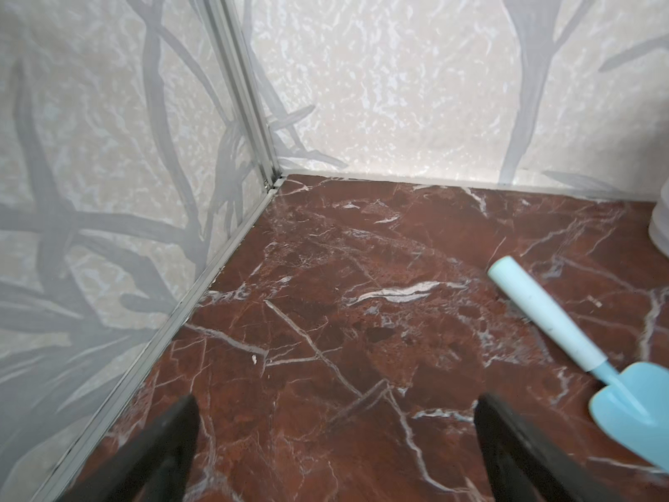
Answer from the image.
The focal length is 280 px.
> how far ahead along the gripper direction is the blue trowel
2.6 in
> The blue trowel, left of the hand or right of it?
right
